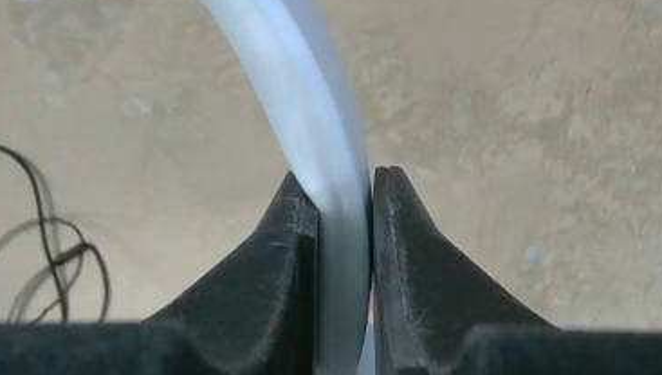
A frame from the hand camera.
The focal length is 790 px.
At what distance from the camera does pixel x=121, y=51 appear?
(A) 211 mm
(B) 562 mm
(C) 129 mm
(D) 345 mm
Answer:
(B) 562 mm
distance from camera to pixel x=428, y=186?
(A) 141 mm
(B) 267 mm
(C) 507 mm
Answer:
(C) 507 mm
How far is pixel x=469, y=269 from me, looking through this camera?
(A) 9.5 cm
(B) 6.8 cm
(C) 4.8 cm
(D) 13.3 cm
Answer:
(A) 9.5 cm
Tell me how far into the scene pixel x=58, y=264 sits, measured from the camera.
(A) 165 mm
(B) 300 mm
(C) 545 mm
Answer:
(C) 545 mm
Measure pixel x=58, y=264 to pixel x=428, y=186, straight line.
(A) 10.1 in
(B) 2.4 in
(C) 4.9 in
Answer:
(A) 10.1 in
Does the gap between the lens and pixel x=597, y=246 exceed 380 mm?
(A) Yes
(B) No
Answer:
(A) Yes
